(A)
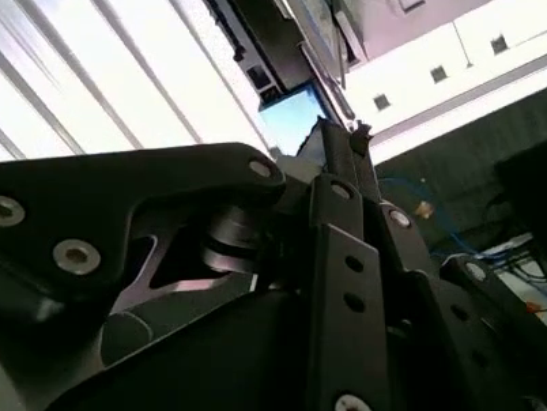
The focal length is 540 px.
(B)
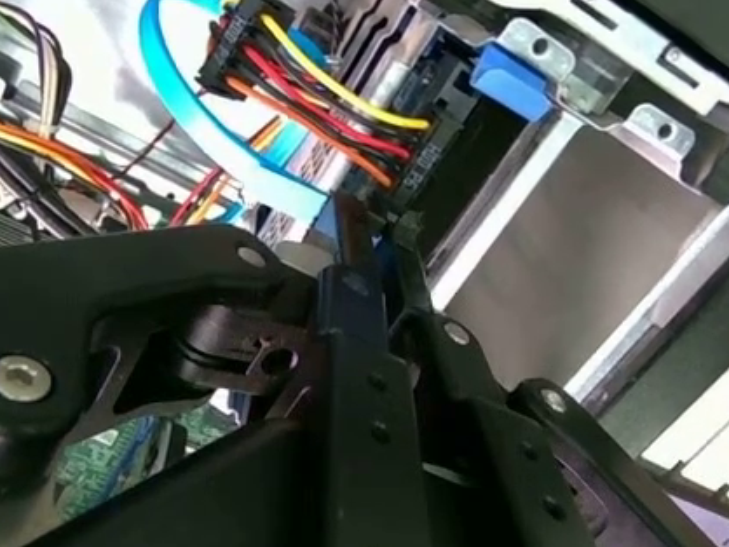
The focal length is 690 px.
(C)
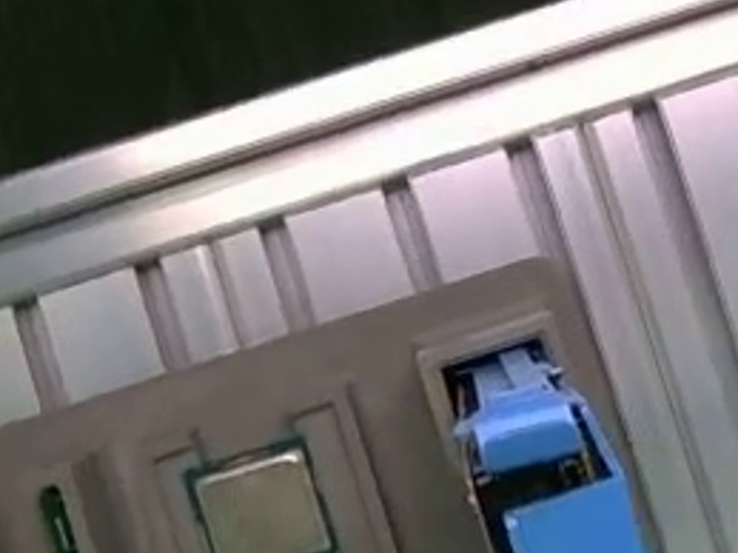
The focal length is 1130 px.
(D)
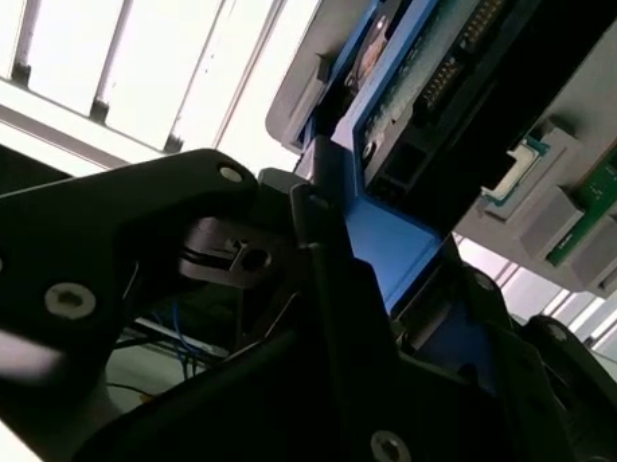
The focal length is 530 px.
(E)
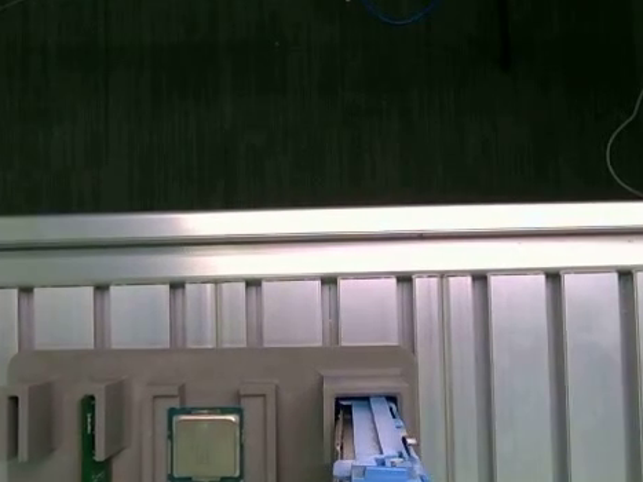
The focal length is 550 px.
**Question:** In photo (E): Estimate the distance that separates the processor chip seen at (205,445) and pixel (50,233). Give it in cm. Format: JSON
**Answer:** {"result_cm": 13.6}

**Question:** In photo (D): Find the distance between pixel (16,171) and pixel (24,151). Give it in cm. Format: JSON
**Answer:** {"result_cm": 107.9}

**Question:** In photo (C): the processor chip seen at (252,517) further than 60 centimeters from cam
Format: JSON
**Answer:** {"result": false}

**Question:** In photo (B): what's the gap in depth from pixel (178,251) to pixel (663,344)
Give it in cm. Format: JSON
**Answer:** {"result_cm": 6.8}

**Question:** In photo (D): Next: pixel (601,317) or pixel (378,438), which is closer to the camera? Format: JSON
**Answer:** {"result": "pixel (378,438)"}

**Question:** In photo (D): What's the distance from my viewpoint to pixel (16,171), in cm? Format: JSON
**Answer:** {"result_cm": 122.9}

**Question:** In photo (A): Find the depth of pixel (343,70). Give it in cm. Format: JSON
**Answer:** {"result_cm": 22.8}

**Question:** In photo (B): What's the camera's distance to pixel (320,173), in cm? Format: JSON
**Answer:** {"result_cm": 17.6}

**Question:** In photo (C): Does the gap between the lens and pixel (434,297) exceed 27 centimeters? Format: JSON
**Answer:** {"result": true}

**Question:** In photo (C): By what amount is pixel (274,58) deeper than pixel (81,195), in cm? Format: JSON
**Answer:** {"result_cm": 80.6}

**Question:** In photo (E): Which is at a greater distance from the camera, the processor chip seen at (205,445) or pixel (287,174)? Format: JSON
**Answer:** {"result": "pixel (287,174)"}

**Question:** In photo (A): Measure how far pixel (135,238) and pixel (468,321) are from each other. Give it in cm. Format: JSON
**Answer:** {"result_cm": 5.9}

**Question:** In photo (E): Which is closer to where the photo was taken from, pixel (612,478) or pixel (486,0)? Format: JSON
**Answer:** {"result": "pixel (612,478)"}

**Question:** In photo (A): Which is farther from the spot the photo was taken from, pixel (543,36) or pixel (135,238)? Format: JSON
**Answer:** {"result": "pixel (543,36)"}

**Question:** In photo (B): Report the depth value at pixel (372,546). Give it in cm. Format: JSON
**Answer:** {"result_cm": 6.6}

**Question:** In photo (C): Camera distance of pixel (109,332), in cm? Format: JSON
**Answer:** {"result_cm": 35.0}

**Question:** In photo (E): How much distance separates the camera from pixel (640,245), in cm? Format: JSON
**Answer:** {"result_cm": 28.5}

